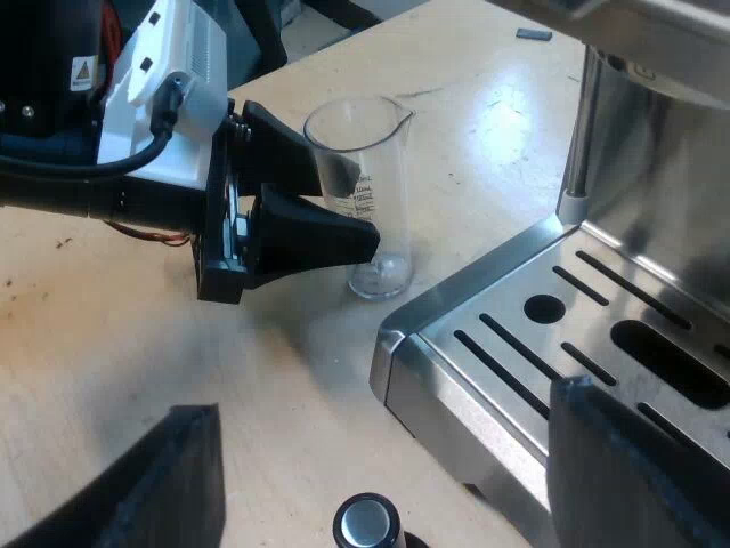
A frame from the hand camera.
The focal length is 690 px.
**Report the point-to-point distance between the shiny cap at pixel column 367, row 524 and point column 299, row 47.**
2337 millimetres

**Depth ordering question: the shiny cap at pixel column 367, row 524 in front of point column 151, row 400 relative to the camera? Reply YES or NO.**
YES

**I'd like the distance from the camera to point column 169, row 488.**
92 millimetres

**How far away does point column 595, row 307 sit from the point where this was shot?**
331 millimetres

